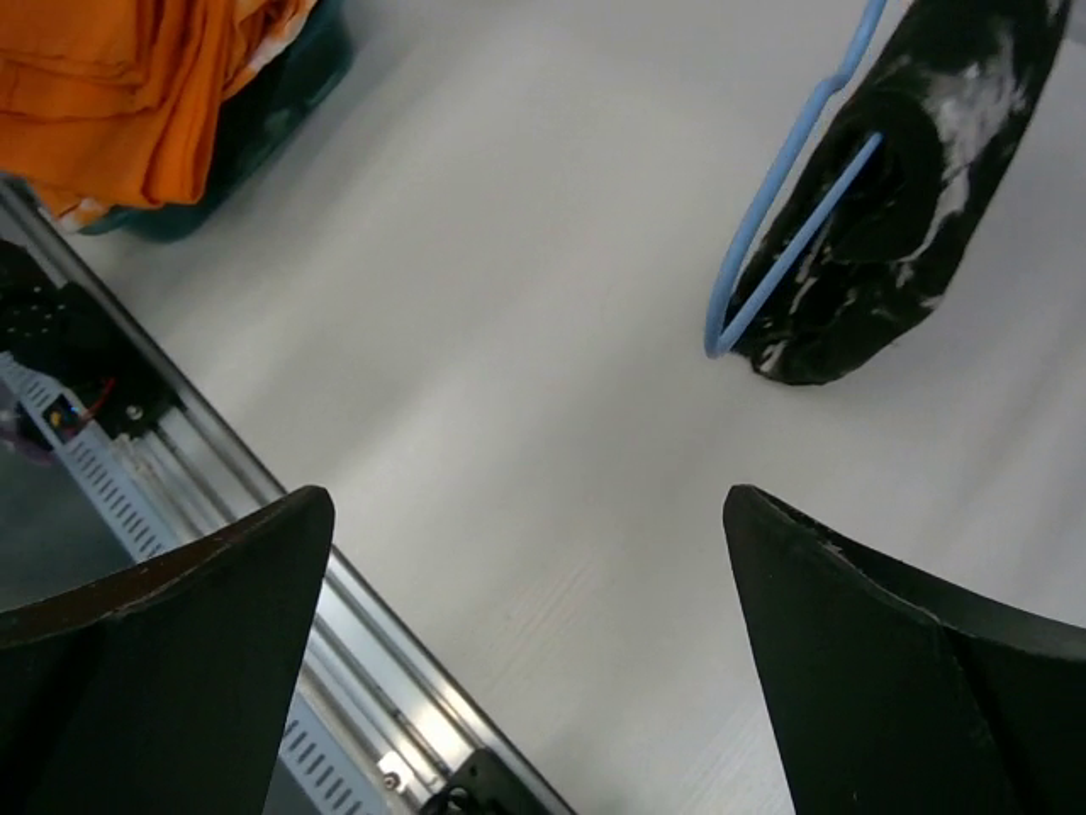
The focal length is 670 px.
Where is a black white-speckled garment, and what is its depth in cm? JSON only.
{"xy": [952, 89], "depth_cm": 21.2}
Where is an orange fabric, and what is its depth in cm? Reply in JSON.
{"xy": [104, 140], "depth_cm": 54.8}
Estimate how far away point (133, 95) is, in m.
0.538
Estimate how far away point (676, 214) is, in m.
0.559
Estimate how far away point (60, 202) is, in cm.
57.8
